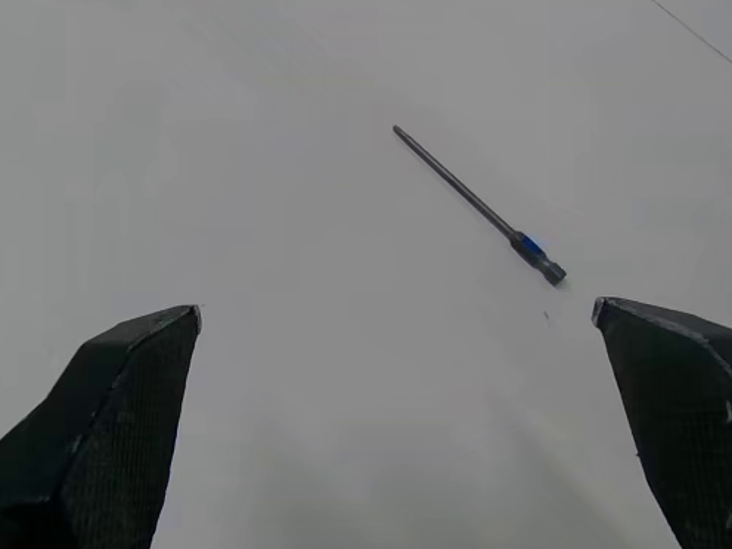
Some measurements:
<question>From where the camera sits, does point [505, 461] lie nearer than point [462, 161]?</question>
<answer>yes</answer>
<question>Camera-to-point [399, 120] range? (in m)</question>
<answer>Maybe 0.254 meters.</answer>
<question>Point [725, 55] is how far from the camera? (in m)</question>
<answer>Depth: 0.313 meters.</answer>
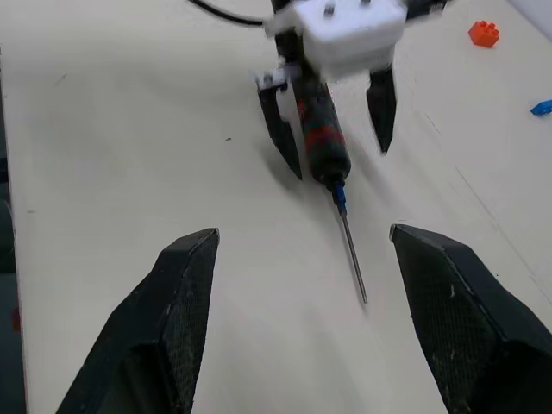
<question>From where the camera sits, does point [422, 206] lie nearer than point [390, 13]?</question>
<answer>no</answer>
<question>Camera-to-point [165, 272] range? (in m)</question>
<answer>Maybe 0.070 meters.</answer>
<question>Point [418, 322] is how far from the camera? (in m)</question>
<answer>Depth: 0.085 meters.</answer>
